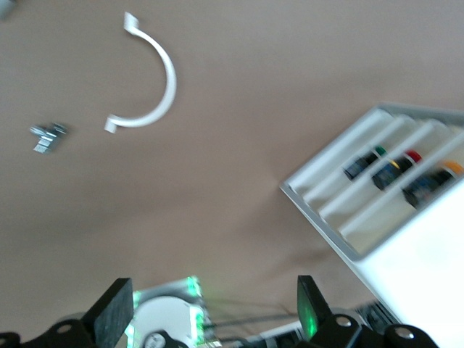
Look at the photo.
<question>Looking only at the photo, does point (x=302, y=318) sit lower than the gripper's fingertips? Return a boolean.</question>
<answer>true</answer>
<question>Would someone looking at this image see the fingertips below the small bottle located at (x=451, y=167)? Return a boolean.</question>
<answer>true</answer>
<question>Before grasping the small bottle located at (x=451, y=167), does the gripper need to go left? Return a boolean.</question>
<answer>false</answer>
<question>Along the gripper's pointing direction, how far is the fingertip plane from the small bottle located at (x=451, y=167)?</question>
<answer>244 mm</answer>
